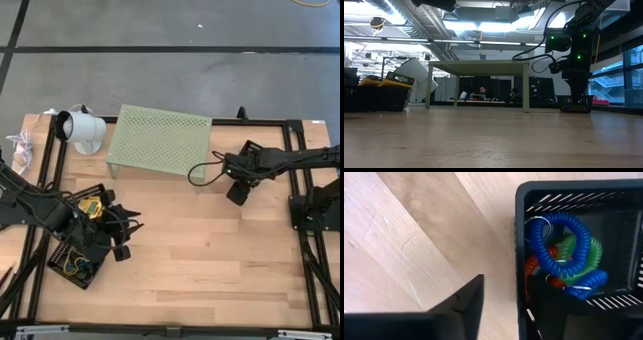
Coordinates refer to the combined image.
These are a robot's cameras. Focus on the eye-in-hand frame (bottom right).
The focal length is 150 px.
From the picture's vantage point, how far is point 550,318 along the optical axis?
74mm

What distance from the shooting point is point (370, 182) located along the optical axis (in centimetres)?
11.1

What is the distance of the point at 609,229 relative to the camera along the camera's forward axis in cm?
14.5

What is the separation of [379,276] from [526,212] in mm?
131

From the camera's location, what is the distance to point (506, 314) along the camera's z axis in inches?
5.93

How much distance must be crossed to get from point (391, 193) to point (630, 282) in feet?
0.781

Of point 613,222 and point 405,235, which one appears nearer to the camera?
point 405,235

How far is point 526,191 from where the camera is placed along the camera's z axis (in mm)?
76

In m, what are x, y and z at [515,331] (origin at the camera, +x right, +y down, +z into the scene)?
(0.023, 0.079, 0.156)

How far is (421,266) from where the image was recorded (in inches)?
5.06

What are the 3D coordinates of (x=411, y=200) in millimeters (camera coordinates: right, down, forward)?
(-63, -43, 117)

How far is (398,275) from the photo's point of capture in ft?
0.418

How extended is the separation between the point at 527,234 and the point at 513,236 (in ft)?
0.042

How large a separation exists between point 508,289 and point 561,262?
54 mm

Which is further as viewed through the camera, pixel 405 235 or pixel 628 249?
pixel 628 249

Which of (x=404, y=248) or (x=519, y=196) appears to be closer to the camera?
(x=519, y=196)

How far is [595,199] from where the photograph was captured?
0.102 metres
